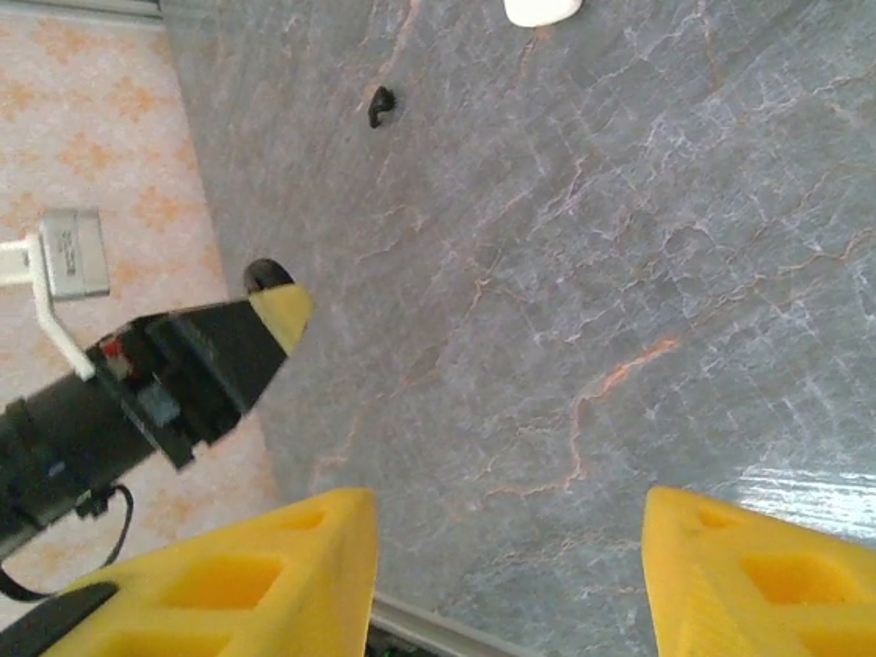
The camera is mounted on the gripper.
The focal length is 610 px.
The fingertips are 18.1 centimeters off the table.
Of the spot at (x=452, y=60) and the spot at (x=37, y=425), the spot at (x=37, y=425) is higher.
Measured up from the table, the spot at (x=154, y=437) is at 18.0 centimeters.
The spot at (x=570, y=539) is 0.0 centimeters above the table.
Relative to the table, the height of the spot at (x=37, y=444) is 22.0 centimeters.
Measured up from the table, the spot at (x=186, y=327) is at 15.8 centimeters.
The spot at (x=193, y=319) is 15.4 centimeters above the table.
